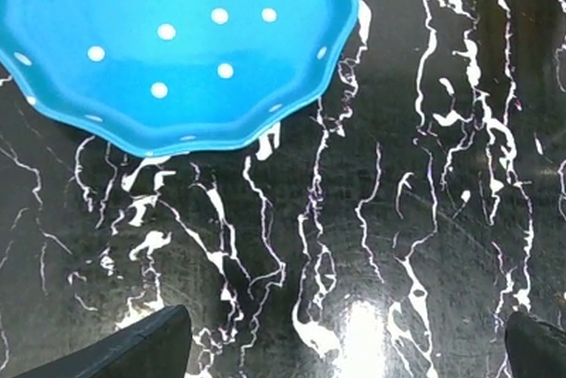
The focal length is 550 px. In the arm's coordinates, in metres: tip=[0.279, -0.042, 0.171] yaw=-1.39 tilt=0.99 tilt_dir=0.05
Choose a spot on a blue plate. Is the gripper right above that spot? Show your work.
Blue plate: at (163, 31)
Where the gripper would land: (291, 317)
Offset right in the picture ≈ -0.074 m
Offset up in the picture ≈ 0.151 m
Picture right, in the arm's axes = (cos(yaw), sin(yaw)) = (cos(-1.39), sin(-1.39)) = (0.180, -0.984)
Picture up, in the arm's axes = (-sin(yaw), cos(yaw)) = (0.984, 0.180)
Move = offset right × picture right + offset up × picture up = -0.074 × (0.180, -0.984) + 0.151 × (0.984, 0.180) = (0.135, 0.100) m
Goal = tip + move = (0.279, -0.042) + (0.135, 0.100) = (0.414, 0.058) m
Distance to move = √(0.135² + 0.100²) = 0.168 m
Lined up (within 0.02 m)? 0.168 ≥ 0.02, so no
